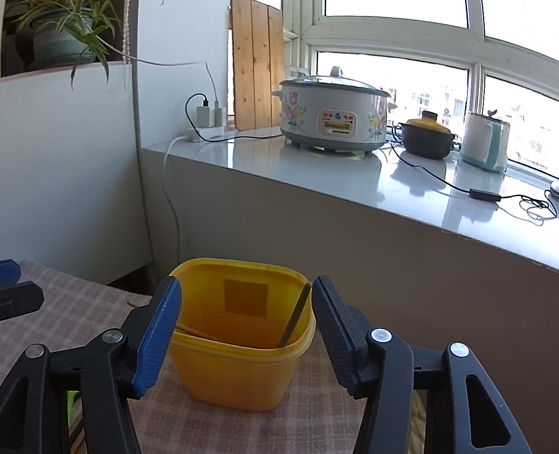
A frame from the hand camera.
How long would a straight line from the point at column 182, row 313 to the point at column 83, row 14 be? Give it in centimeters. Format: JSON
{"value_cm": 44.8}
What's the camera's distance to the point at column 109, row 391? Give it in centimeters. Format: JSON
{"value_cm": 5.3}
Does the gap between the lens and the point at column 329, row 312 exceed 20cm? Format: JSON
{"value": false}
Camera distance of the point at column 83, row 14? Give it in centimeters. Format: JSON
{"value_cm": 24.7}
